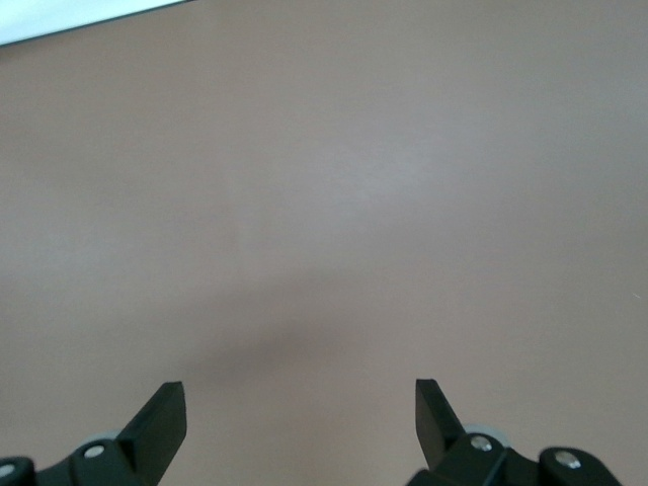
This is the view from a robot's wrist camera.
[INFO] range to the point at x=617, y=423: 60.4 cm
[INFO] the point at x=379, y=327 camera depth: 60.2 cm
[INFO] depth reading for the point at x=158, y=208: 59.6 cm
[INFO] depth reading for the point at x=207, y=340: 60.9 cm
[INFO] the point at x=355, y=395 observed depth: 61.0 cm
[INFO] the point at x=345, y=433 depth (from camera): 61.4 cm
